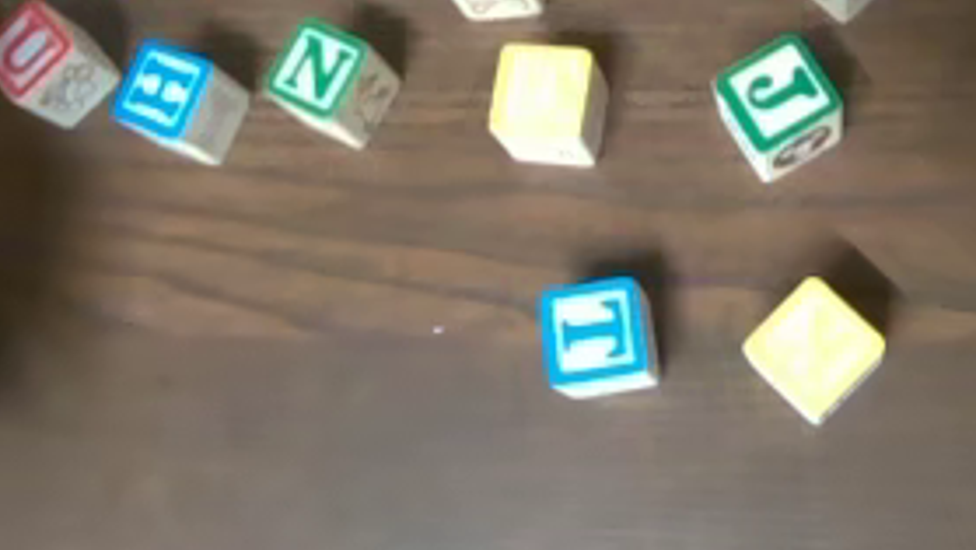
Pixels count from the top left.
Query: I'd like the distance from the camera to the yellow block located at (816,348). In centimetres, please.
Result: Roughly 32.8 cm.
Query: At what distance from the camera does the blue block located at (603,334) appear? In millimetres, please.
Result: Depth: 341 mm.
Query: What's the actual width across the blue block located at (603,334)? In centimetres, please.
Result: 3.3 cm or so.
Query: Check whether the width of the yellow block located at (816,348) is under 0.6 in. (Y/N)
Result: N
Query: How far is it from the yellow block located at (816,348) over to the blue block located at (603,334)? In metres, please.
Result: Looks like 0.063 m.
